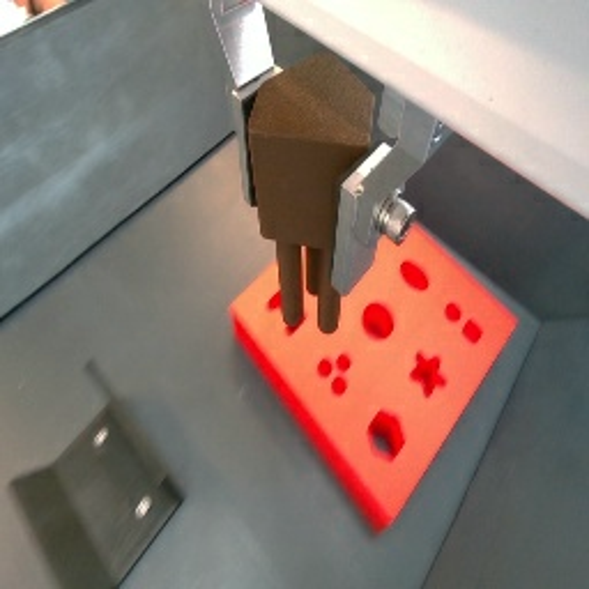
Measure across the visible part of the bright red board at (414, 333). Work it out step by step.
Real span ~ 24.6 cm
Edge pixels: (297, 418), (482, 285)
Span in pixels = sqrt((482 - 297)**2 + (418 - 285)**2) = 228 px
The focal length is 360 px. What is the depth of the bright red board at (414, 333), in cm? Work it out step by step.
Distance from the camera = focal length * real span / span in pixels = 360 * 24.6 / 228 = 38.8 cm
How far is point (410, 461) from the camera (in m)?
0.335
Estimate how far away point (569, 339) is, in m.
0.411
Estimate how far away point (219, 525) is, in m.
0.353
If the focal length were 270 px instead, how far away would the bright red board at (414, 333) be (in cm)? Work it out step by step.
Distance from the camera = focal length * real span / span in pixels = 270 * 24.6 / 228 = 29.1 cm
